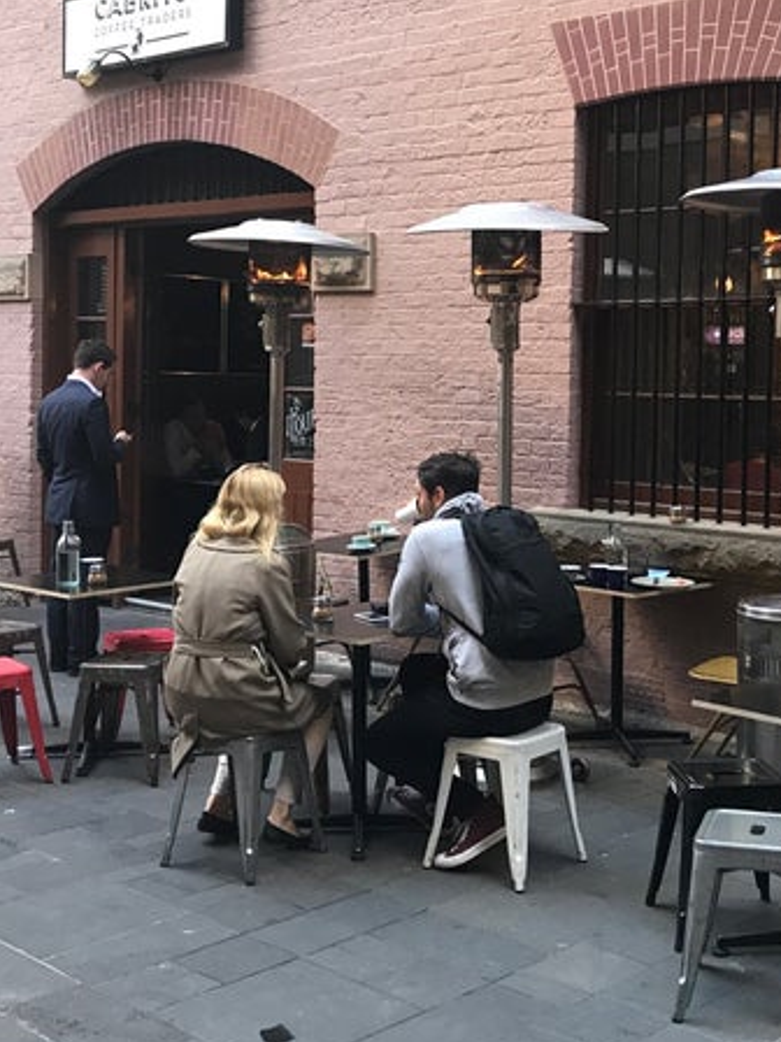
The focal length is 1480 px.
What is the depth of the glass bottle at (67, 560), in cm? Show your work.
Endpoints: (68, 520), (68, 591)
Real span ~ 33.8 cm
Span in pixels = 591 - 520 = 71 px
Depth = focal length * real span / span in pixels = 1480 * 33.8 / 71 = 704.6 cm
